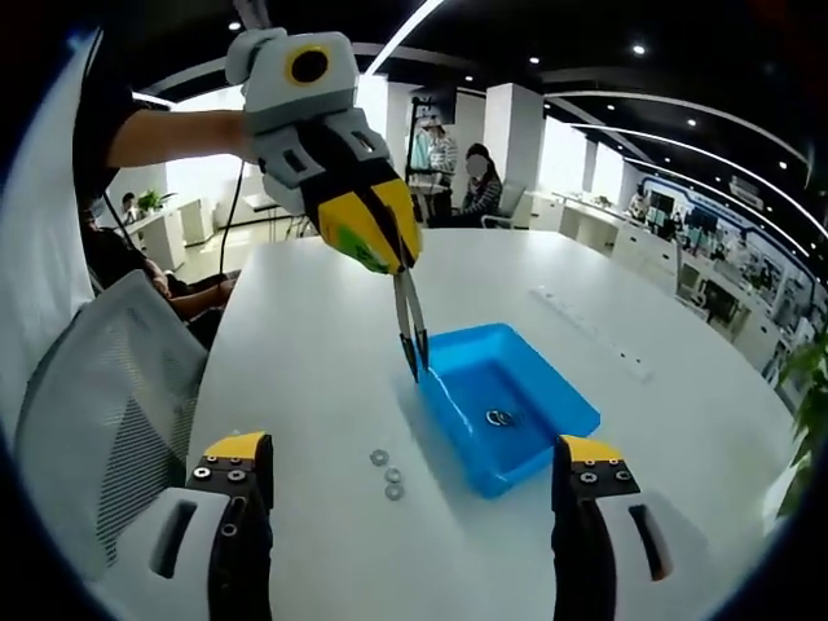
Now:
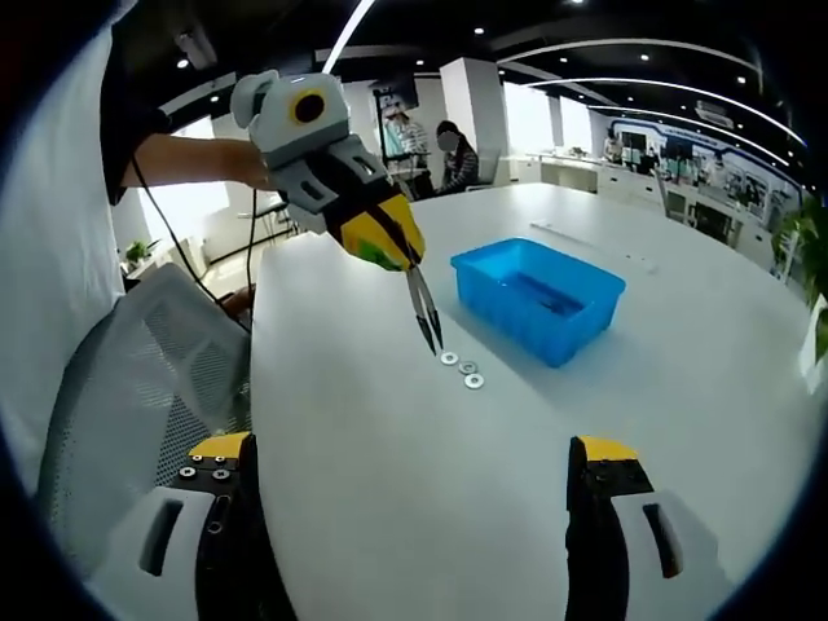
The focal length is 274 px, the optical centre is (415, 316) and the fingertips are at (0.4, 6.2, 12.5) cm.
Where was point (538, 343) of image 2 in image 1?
[476, 471]
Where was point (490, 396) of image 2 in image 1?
[406, 513]
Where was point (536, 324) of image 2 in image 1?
[477, 455]
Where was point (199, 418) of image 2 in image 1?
[150, 436]
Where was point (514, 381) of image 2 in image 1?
[437, 503]
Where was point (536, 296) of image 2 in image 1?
[497, 402]
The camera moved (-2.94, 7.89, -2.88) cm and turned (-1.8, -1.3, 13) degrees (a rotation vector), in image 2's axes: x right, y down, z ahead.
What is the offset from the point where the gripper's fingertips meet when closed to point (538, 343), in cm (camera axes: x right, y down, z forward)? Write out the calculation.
In image 1: (476, 471)
Lens distortion: too large to triangulate
Depth by eye ≈ 22.1 cm
Right of the camera ≈ 10.7 cm
Down from the camera ≈ 2.4 cm
Offset = (right, down, depth) - fingertips = (10.7, 2.4, 22.1) - (0.4, 6.2, 12.5) = (10.3, -3.8, 9.6) cm
Between the fingers? no
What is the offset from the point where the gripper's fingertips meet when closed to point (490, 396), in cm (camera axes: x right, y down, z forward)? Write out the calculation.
In image 1: (406, 513)
Lens distortion: too large to triangulate
Depth by eye ≈ 20.4 cm
Right of the camera ≈ 5.9 cm
Down from the camera ≈ 6.3 cm
Offset = (right, down, depth) - fingertips = (5.9, 6.3, 20.4) - (0.4, 6.2, 12.5) = (5.5, 0.1, 7.9) cm
Between the fingers? no
